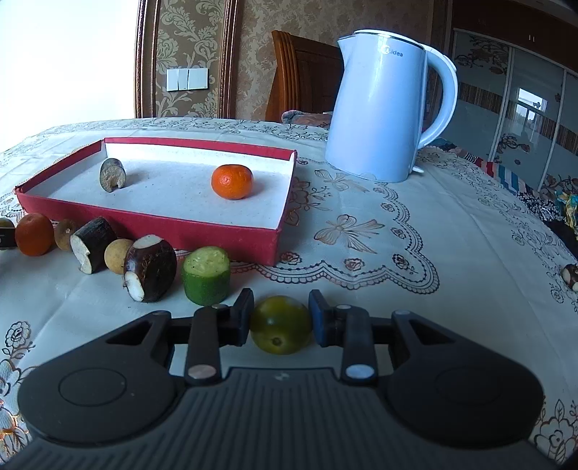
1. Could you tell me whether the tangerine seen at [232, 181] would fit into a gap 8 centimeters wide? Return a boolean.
true
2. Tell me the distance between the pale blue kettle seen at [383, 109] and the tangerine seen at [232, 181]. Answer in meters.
0.224 meters
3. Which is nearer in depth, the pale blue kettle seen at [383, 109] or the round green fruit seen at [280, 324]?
the round green fruit
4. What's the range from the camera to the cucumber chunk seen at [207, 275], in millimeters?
151 millimeters
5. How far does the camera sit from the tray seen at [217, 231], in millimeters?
182 millimeters
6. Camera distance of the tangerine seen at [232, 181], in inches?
10.2 inches
